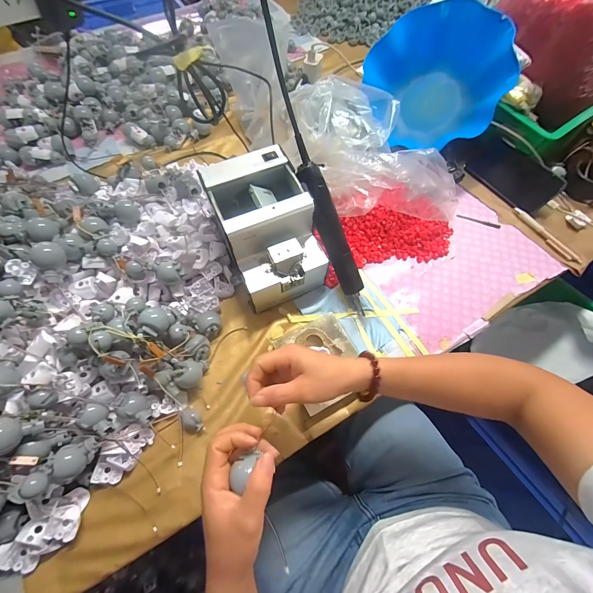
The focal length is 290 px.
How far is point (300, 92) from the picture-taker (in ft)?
1.73

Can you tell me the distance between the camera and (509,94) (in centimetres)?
56.2

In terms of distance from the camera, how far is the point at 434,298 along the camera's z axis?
498mm

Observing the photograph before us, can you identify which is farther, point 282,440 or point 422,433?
point 422,433

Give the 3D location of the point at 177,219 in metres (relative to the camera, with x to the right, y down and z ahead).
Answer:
(-0.195, -0.125, 0.481)

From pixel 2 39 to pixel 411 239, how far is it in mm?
1551

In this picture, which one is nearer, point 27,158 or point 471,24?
point 471,24

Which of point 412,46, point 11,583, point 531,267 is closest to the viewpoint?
point 11,583

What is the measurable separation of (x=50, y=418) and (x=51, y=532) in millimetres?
136

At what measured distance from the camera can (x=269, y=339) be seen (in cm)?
45.7

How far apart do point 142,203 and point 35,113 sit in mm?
387

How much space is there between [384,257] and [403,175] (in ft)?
0.45

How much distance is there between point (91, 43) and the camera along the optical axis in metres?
0.75

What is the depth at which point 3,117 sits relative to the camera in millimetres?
609

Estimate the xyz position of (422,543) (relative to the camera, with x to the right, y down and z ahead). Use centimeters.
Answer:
(15.1, 29.4, 35.2)

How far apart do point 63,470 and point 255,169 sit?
0.44m

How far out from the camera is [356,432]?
499mm

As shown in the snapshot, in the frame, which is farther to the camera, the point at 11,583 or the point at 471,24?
the point at 471,24

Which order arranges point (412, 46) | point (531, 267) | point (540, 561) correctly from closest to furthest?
point (540, 561), point (531, 267), point (412, 46)

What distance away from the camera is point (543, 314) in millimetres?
837

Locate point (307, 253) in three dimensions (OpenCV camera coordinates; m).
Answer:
(0.016, -0.065, 0.449)

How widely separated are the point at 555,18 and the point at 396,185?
19.49 inches

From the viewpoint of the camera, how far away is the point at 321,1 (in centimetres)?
97.1
